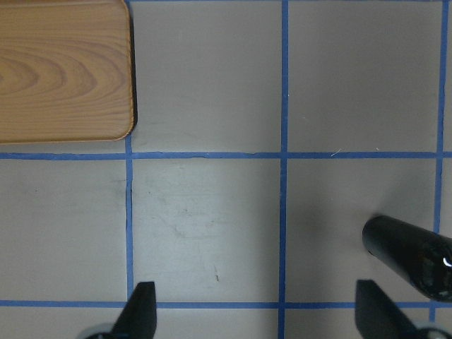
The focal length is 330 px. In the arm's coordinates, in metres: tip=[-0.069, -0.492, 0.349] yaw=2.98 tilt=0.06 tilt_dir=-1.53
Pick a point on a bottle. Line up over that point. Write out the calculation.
Bottle: at (417, 252)
Spot straight below the gripper: (239, 196)
Error right in the image ~ 0.201 m
Error up in the image ~ -0.049 m
Image right, in the arm's axes = (cos(yaw), sin(yaw)) = (cos(2.98), sin(2.98)) = (-0.987, 0.161)
Image up, in the arm's axes = (-sin(yaw), cos(yaw)) = (-0.161, -0.987)
Move = error right * image right + error up * image up = 0.201 * (-0.987, 0.161) + (-0.049) * (-0.161, -0.987) = (-0.190, 0.081) m
Goal = tip + move = (-0.069, -0.492) + (-0.190, 0.081) = (-0.259, -0.411) m
Distance to move = sqrt((-0.190)**2 + 0.081**2) = 0.207 m
Lined up already (within 0.02 m)? 0.207 >= 0.02, so no
